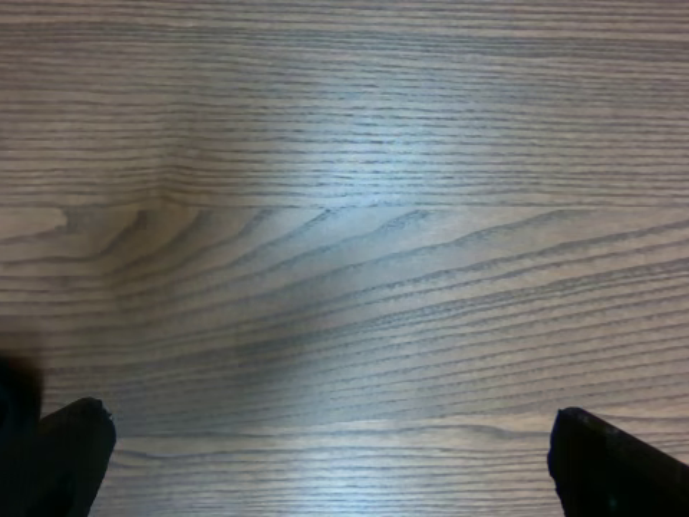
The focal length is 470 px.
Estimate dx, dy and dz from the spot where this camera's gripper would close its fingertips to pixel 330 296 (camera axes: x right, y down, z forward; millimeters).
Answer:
(-4, -13, 159)

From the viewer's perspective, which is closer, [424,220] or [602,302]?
[424,220]

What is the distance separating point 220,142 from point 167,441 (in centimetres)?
16.3

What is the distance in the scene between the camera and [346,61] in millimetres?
241

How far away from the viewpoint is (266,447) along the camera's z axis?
0.850 ft

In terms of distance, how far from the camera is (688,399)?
29.2cm

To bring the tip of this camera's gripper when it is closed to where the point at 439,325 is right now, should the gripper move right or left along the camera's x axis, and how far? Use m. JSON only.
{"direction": "right", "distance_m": 0.057}

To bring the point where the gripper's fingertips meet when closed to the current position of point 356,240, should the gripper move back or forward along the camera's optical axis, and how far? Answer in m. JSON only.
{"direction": "forward", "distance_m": 0.158}

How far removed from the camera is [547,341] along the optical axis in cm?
27.5

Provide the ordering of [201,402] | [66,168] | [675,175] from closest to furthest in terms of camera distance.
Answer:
[66,168]
[201,402]
[675,175]

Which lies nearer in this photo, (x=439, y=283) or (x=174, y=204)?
(x=174, y=204)

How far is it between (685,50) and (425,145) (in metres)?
0.160

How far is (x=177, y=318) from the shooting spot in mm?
244

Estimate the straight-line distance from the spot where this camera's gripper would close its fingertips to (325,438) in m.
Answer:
0.181

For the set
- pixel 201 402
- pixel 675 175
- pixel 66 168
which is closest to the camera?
pixel 66 168

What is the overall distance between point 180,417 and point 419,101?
213mm

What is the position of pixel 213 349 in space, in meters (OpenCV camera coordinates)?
(-0.071, 0.049, 0.249)

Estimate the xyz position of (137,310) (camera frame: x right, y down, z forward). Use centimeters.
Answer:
(-10.9, 2.8, 24.1)

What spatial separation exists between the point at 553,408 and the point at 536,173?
140mm

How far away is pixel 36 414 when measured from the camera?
0.238 m

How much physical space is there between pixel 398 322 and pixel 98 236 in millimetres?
165

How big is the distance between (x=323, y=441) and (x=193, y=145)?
17.6 cm

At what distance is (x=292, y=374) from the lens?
0.841ft

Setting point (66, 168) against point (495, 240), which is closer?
point (66, 168)

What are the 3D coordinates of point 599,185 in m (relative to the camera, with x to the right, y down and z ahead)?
(0.145, -0.041, 0.268)

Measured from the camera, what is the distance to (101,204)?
23.3cm

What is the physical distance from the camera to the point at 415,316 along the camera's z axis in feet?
0.860
